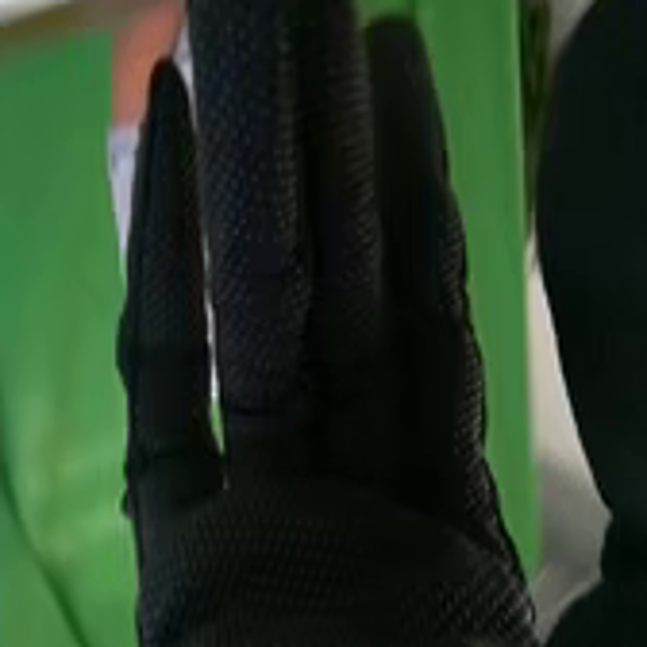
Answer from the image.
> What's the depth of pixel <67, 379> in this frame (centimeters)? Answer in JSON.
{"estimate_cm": 97.8}
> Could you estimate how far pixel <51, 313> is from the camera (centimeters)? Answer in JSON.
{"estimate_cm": 95.4}
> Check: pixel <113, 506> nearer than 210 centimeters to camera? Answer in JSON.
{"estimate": true}
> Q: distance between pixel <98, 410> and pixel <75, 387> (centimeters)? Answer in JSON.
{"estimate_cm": 5.8}
